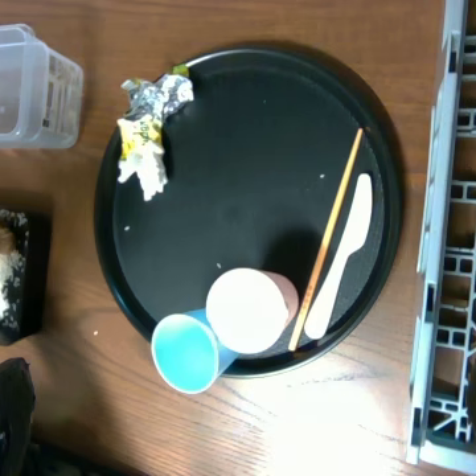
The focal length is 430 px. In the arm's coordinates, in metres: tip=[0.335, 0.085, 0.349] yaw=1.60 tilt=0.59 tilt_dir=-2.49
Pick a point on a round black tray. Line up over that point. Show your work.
Round black tray: at (258, 139)
Going straight down, the gripper lands at: (380, 286)
Error right in the picture ≈ -0.130 m
Error up in the picture ≈ 0.157 m
Picture right, in the arm's axes = (cos(yaw), sin(yaw)) = (cos(1.60), sin(1.60)) = (-0.029, 1.000)
Picture up, in the arm's axes = (-sin(yaw), cos(yaw)) = (-1.000, -0.029)
Move = error right · picture right + error up · picture up = -0.130 · (-0.029, 1.000) + 0.157 · (-1.000, -0.029) = (-0.153, -0.135) m
Target = tip + move = (0.335, 0.085) + (-0.153, -0.135) = (0.182, -0.050) m
Length of the move = √((-0.153)² + (-0.135)²) = 0.204 m
Lined up before moving (within 0.02 m)? 0.204 ≥ 0.02, so no
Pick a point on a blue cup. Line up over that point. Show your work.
Blue cup: at (193, 358)
Going straight down, the gripper lands at: (380, 286)
Error right in the picture ≈ -0.173 m
Error up in the picture ≈ -0.074 m
Picture right, in the arm's axes = (cos(yaw), sin(yaw)) = (cos(1.60), sin(1.60)) = (-0.029, 1.000)
Picture up, in the arm's axes = (-sin(yaw), cos(yaw)) = (-1.000, -0.029)
Move = error right · picture right + error up · picture up = -0.173 · (-0.029, 1.000) + (-0.074) · (-1.000, -0.029) = (0.079, -0.171) m
Target = tip + move = (0.335, 0.085) + (0.079, -0.171) = (0.414, -0.086) m
Length of the move = √(0.079² + (-0.171)²) = 0.188 m
Lined up before moving (within 0.02 m)? 0.188 ≥ 0.02, so no
